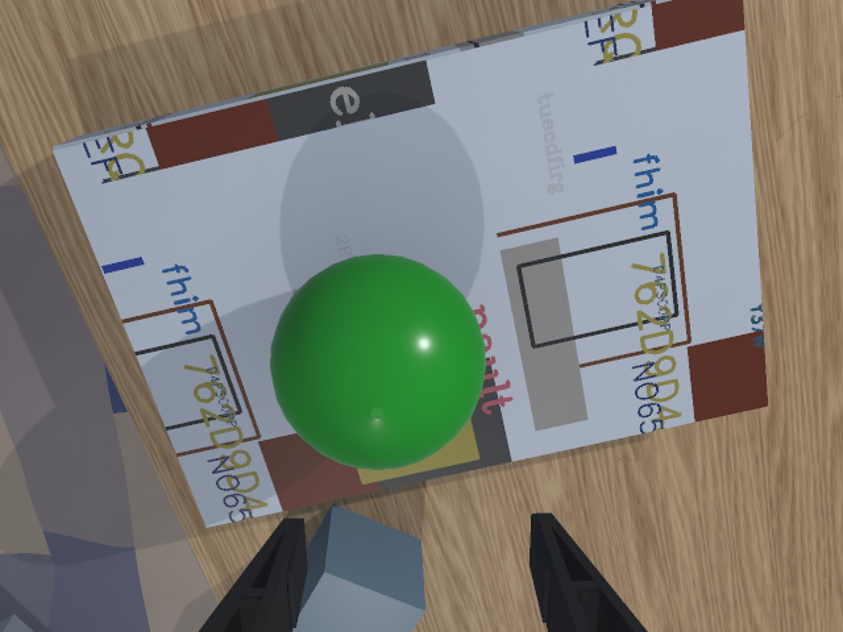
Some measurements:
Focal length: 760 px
Query: Give the lateral move that would center the gripper on the book.
Result: Estimate: 1.9 centimeters right.
Query: Which way should I jog the tool to line it up with the cube, left or right?
Result: Left, as far as I can tell.
Query: What's the depth to the cube?
Result: Looks like 27.4 centimeters.
